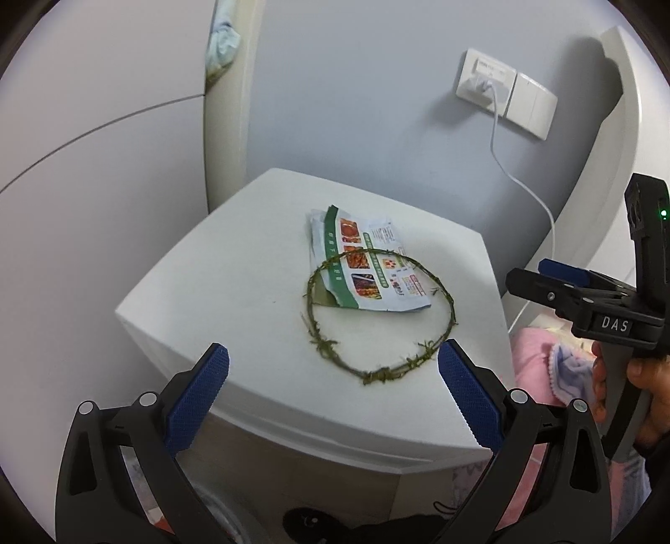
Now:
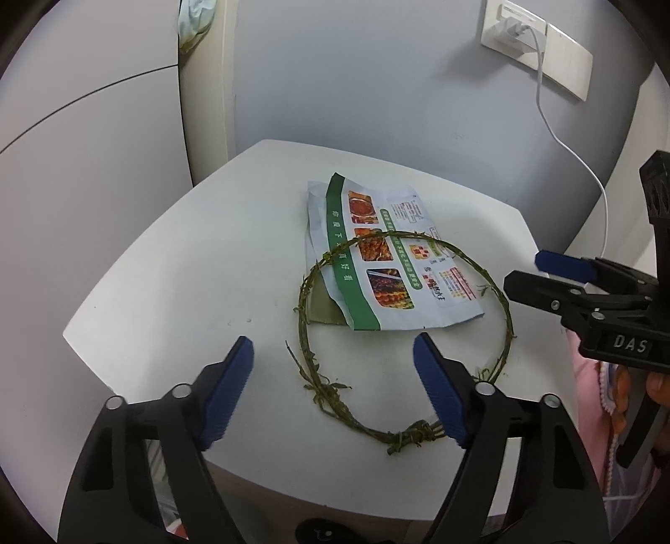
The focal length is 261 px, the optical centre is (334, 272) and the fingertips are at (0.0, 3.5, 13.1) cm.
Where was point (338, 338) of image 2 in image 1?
[332, 314]
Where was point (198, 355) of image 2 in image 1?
[237, 323]
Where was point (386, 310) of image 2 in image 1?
[363, 298]
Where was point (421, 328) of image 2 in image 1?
[385, 310]
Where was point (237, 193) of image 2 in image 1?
[257, 214]
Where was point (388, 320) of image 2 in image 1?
[364, 304]
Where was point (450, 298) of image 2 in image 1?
[408, 294]
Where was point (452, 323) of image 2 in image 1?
[407, 309]
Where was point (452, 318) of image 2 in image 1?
[407, 306]
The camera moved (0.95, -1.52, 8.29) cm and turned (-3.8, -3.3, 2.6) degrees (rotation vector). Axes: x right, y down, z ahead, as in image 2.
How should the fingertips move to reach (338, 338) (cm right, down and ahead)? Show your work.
Match in image 1: (332, 314)
Lens distortion: small
With the camera's turn undone = (332, 314) rotated by (3.8, 3.3, -2.6) degrees = (349, 296)
Shift in y = 296 - 338 = -42 px
Pixels from centre = 296 - 272 = 24 px
Depth = (focal length × move down - pixels from centre × move ahead) / shift = (261 × (-1.52) - 24 × 8.29) / (-42) = (-396.72 - 198.96) / (-42) = -595.68 / (-42) = 14.2 cm
Right of the camera = (x - centre x) × depth / focal length = (338 - 334) × 14.2 / 261 = 0.2 cm
Down from the camera = (y - centre y) × depth / focal length = (338 - 272) × 14.2 / 261 = 3.6 cm
Offset = (right, down, depth) - fingertips = (0.2, 3.6, 14.2) - (0.0, 3.5, 13.1) = (0.2, 0.1, 1.1) cm
Between the fingers? maybe
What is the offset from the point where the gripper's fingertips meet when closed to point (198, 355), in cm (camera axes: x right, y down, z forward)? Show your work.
Match in image 1: (237, 323)
Lens distortion: too large to triangulate
Estimated depth ≈ 12.1 cm
Right of the camera ≈ -7.3 cm
Down from the camera ≈ 4.5 cm
Offset = (right, down, depth) - fingertips = (-7.3, 4.5, 12.1) - (0.0, 3.5, 13.1) = (-7.3, 1.0, -1.0) cm
Between the fingers? no
